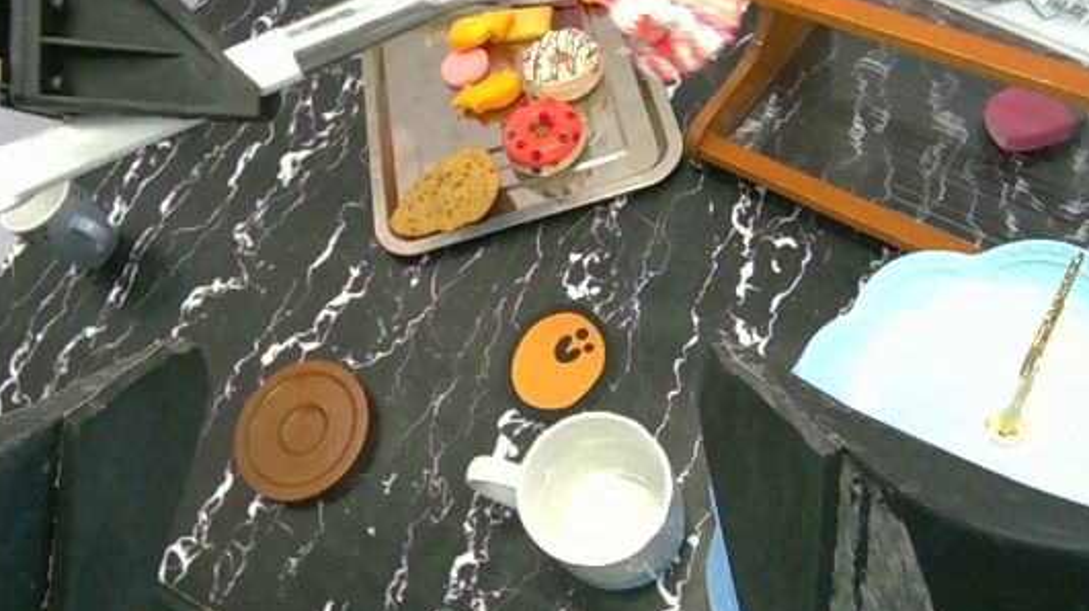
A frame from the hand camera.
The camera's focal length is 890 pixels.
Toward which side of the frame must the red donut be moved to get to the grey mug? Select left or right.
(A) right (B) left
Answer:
B
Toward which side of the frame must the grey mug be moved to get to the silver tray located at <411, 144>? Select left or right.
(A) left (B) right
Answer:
B
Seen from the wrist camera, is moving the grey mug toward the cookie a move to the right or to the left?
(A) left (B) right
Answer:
B
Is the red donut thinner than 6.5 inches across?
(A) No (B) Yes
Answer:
B
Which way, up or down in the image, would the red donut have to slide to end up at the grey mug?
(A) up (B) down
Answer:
B
